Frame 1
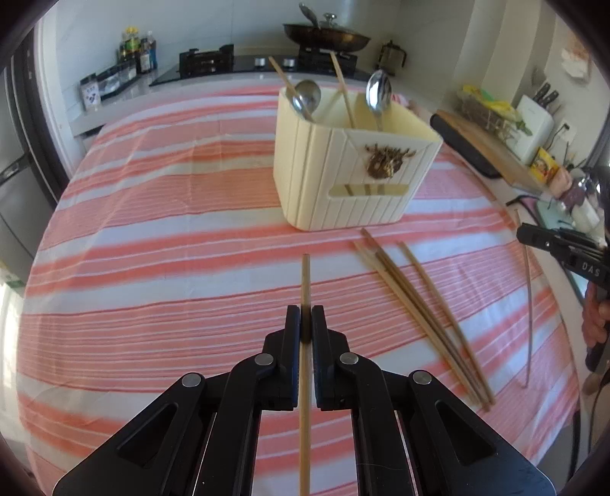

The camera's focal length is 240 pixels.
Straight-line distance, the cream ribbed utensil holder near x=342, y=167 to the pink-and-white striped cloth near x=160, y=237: 20.6 centimeters.
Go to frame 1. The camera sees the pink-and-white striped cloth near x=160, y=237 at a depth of 22.9 centimeters.
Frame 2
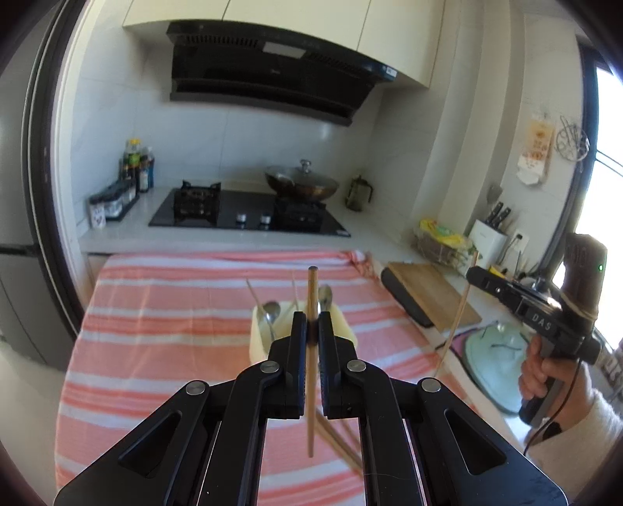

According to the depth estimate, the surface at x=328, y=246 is 83.8 centimeters from the camera.
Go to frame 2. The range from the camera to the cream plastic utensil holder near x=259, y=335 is 36.1 centimeters.
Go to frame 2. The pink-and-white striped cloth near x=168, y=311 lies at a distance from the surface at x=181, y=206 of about 48.2 centimeters.
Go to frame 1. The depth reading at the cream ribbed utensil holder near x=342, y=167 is 19.7 centimeters.
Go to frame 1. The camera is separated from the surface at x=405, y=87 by 70.3 centimeters.
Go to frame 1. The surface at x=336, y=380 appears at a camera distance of 6.6 centimeters.
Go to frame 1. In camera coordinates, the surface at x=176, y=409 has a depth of 4.9 centimeters.
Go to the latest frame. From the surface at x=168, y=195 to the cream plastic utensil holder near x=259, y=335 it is 87.8 centimeters.
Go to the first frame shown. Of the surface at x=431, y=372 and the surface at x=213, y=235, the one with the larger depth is the surface at x=213, y=235.
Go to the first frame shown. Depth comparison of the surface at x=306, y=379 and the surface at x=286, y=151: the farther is the surface at x=286, y=151.
